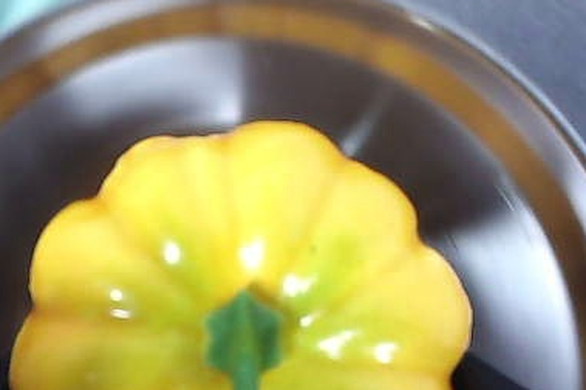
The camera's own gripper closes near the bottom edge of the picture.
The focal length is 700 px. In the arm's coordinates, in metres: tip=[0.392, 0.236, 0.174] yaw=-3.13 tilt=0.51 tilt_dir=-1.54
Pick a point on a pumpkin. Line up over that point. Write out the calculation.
Pumpkin: pixel (237, 348)
Spot straight below the gripper: (239, 375)
Error right in the picture: about -0.001 m
Error up in the picture: about 0.006 m
Picture right, in the arm's axes = (cos(yaw), sin(yaw)) = (cos(-3.13), sin(-3.13)) = (-1.000, -0.012)
Picture up, in the arm's axes = (-sin(yaw), cos(yaw)) = (0.012, -1.000)
Move = error right * picture right + error up * picture up = -0.001 * (-1.000, -0.012) + 0.006 * (0.012, -1.000) = (0.001, -0.006) m
New position = tip + move = (0.392, 0.236) + (0.001, -0.006) = (0.393, 0.230) m
Length of the move = sqrt(0.001^2 + (-0.006)^2) = 0.006 m
Lined up before the move (within 0.02 m)? 0.006 < 0.02, so yes
